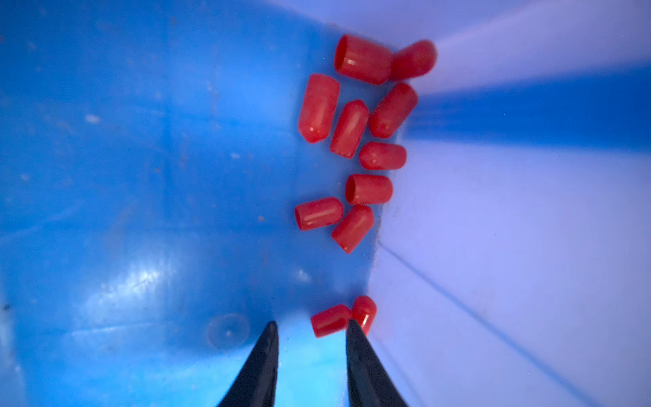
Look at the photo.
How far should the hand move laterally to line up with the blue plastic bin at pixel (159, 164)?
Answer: left: 49 mm
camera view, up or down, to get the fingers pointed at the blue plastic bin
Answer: up
